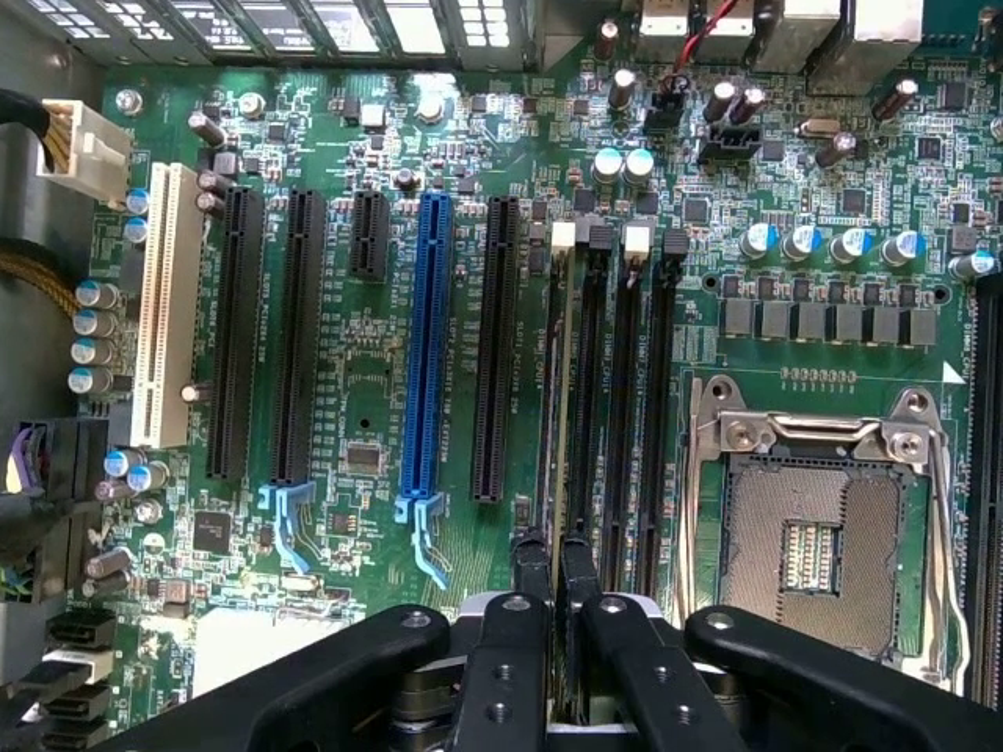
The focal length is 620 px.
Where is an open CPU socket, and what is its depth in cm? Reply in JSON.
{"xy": [809, 542], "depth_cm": 17.8}
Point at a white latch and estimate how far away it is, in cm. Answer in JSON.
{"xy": [564, 237], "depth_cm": 16.9}
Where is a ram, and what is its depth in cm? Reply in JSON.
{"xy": [558, 392], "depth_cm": 18.5}
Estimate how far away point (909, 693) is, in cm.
8.0
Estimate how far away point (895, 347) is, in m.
0.18
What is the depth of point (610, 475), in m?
0.18
